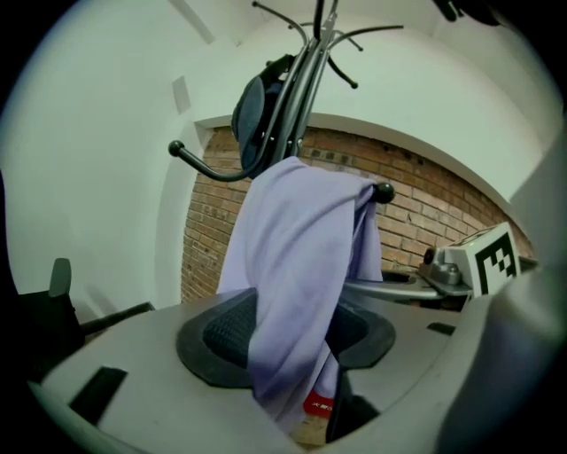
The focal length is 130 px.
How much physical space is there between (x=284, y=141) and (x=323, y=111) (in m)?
0.438

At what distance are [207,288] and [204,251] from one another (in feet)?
0.780

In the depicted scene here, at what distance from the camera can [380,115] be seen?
0.352 metres

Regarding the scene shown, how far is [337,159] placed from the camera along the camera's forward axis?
1.753 feet

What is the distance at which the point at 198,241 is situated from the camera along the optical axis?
0.737 m

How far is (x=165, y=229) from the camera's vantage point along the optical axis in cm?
65.0

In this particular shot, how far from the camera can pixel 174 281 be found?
2.483 feet

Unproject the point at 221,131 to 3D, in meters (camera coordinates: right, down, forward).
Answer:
(-0.404, -0.604, 0.706)

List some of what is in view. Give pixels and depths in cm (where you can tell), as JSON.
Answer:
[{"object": "dark garment", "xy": [252, 110], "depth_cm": 13.1}, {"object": "cloth", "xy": [292, 258]}]

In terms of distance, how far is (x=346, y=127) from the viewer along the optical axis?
445 millimetres

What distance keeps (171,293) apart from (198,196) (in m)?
0.731

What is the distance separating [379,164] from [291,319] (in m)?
0.667

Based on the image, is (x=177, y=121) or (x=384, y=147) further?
(x=177, y=121)

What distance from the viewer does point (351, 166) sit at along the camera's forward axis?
1.702 feet

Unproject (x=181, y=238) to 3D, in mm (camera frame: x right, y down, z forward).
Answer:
(-695, 88, 762)

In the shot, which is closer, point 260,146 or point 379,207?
point 260,146

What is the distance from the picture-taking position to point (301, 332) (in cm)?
7.0

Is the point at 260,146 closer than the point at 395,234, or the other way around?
the point at 260,146
